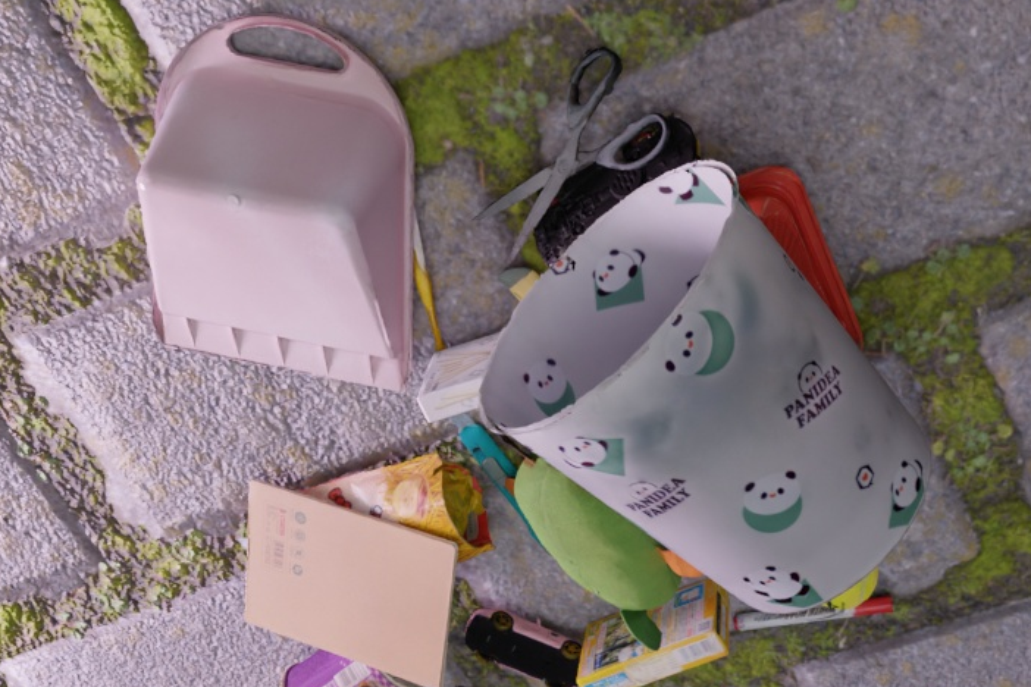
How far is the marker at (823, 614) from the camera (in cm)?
123.4
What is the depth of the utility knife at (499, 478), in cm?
118.1
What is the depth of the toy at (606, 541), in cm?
109.6
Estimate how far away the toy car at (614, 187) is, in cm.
101.6
